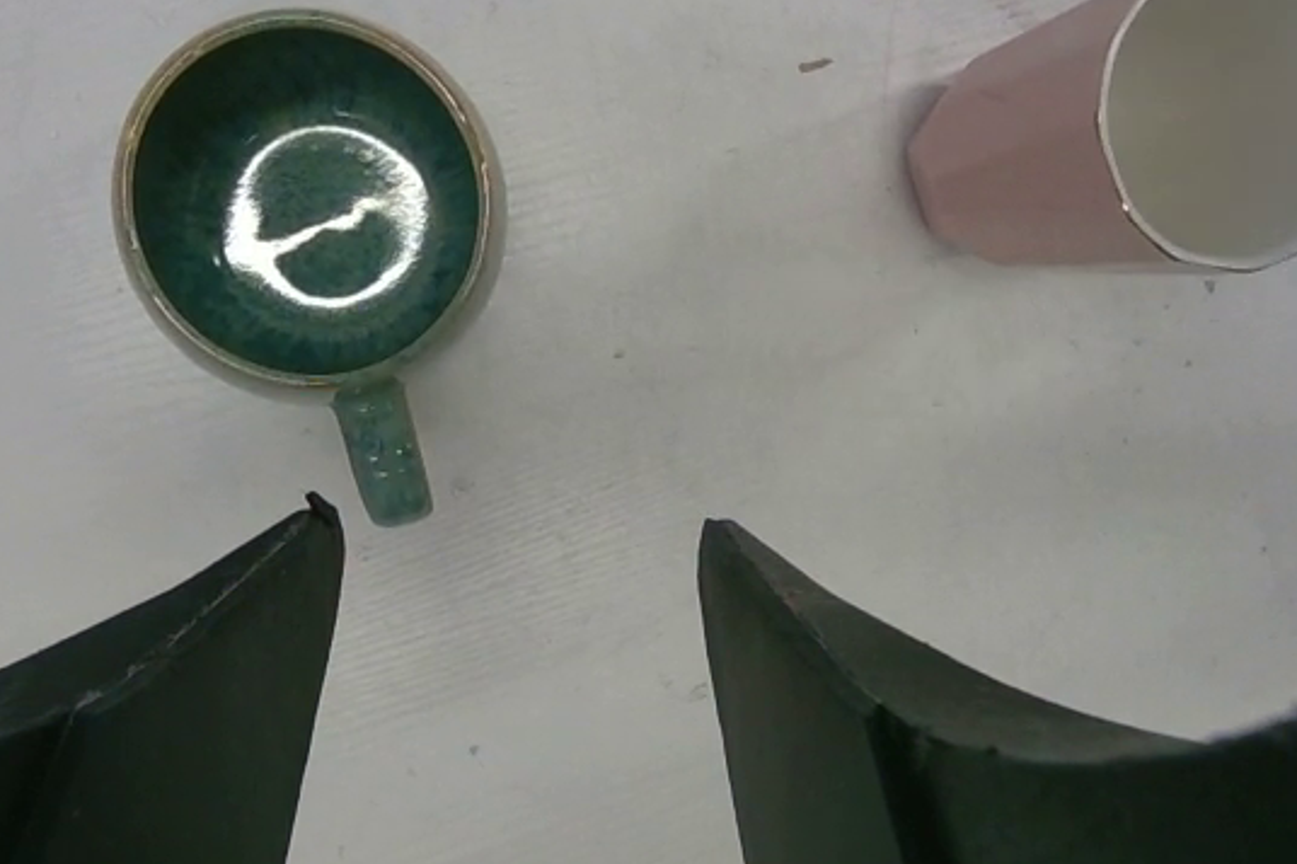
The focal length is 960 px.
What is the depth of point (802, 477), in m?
0.353
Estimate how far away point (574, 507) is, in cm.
34.0
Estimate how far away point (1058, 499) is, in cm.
37.1
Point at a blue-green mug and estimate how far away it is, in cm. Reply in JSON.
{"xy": [313, 180], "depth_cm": 30.2}
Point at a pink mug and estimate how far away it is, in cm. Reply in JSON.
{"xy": [1145, 127], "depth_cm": 30.7}
